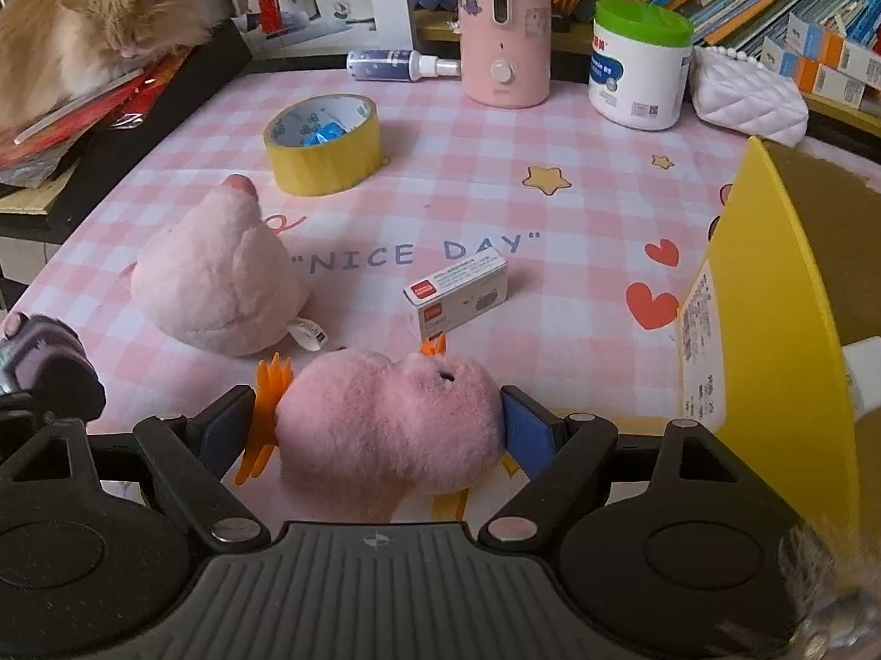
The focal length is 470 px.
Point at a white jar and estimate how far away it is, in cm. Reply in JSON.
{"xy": [640, 60], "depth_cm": 30.2}
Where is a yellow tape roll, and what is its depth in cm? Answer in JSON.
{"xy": [335, 165], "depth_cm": 32.4}
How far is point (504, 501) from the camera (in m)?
0.179
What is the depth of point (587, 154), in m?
0.333
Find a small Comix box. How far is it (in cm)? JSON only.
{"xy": [444, 298], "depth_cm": 22.5}
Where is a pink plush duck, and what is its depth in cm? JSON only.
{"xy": [213, 279], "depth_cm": 20.1}
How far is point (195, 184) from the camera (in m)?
0.380
